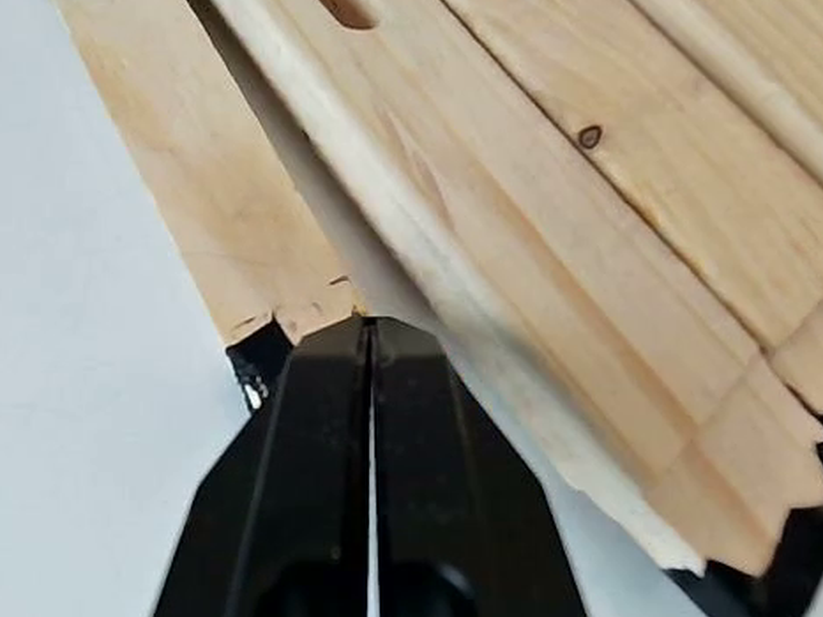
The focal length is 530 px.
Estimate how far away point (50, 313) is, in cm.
12.4
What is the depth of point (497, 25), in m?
0.122
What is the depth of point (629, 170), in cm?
10.4
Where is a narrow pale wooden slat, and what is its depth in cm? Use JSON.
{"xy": [166, 147], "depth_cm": 11.2}
